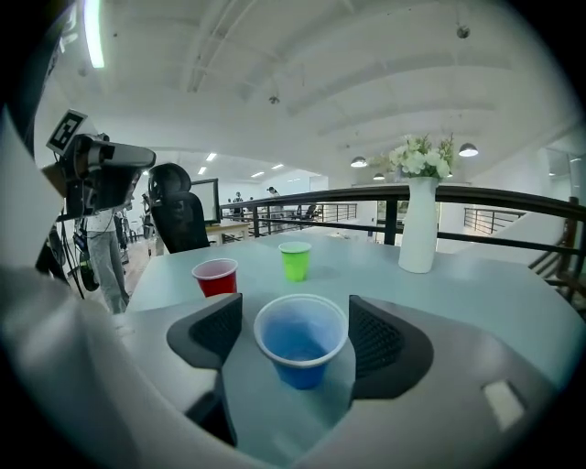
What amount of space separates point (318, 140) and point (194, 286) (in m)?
5.75

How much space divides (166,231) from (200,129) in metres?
2.90

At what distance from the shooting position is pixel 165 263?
390 millimetres

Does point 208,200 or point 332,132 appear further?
point 332,132

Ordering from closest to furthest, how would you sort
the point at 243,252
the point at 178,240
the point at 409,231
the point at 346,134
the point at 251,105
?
the point at 409,231 → the point at 243,252 → the point at 178,240 → the point at 251,105 → the point at 346,134

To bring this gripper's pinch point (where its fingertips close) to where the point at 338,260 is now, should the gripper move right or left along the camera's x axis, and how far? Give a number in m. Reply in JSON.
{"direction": "right", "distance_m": 0.149}

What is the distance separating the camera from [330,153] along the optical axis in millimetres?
5357

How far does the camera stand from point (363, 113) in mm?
3092

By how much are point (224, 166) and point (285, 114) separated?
3.55 metres

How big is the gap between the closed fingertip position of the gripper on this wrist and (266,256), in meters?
0.40

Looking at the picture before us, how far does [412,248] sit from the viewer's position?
0.31 meters

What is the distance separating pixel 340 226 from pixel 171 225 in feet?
3.42

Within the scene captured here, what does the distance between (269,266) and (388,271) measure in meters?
0.34

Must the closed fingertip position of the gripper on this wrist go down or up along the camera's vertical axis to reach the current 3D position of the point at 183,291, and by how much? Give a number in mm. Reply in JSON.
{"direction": "down", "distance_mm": 84}

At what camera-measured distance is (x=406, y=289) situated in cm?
23.6

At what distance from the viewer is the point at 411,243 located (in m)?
0.32

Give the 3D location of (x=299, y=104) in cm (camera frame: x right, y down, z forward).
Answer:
(17.4, -347.2, 302.8)

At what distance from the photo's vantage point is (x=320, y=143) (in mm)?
4771

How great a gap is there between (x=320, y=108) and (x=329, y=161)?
2490 mm

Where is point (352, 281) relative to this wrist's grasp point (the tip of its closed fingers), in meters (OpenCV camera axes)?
(0.144, 0.063, 0.190)

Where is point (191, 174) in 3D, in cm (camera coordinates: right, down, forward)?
(-468.7, -262.5, 530.5)

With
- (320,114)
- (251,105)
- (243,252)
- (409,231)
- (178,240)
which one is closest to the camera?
(409,231)

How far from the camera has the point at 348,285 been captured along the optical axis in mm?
285

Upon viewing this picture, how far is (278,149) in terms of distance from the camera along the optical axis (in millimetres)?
3716

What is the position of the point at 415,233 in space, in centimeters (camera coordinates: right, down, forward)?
(33.5, 0.5, 31.1)

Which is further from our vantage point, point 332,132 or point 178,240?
point 332,132

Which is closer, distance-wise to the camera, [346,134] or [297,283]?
[297,283]
